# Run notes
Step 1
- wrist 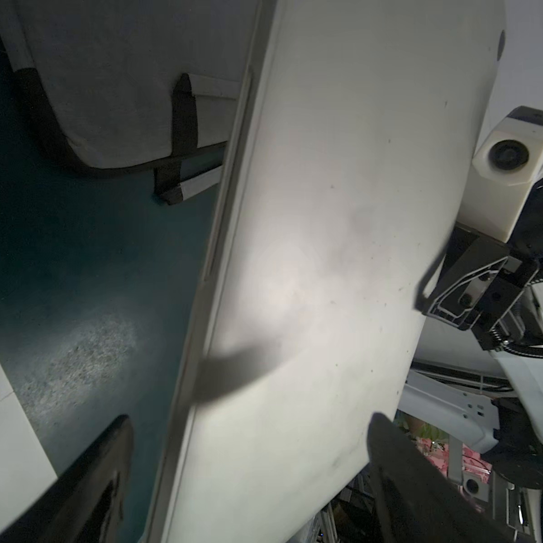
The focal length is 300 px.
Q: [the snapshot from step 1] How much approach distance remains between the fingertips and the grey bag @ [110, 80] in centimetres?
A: Roughly 22.0 cm
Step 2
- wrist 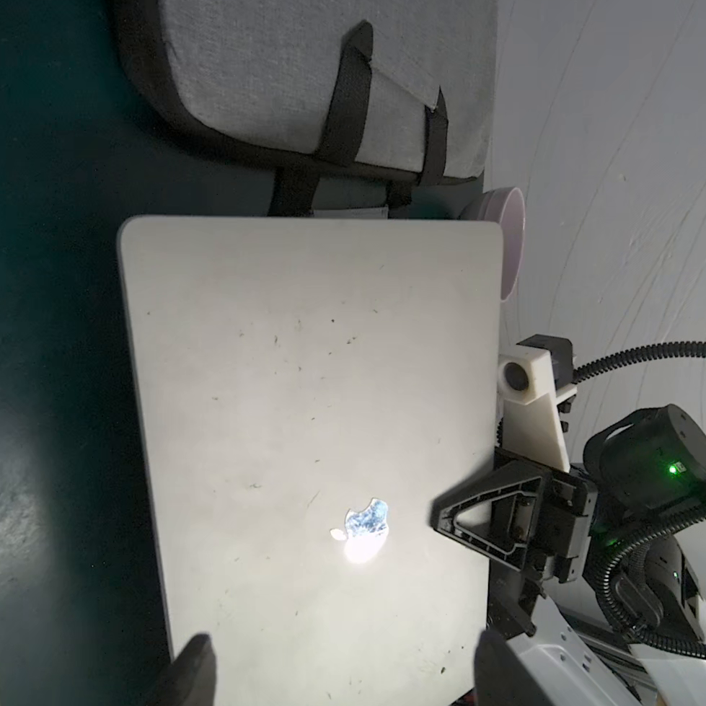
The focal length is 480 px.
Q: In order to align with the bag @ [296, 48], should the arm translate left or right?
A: Left
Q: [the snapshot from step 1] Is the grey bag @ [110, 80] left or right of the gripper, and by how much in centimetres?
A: 11.3 cm to the left
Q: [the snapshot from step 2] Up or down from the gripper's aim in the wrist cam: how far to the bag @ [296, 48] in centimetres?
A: 12.4 cm up
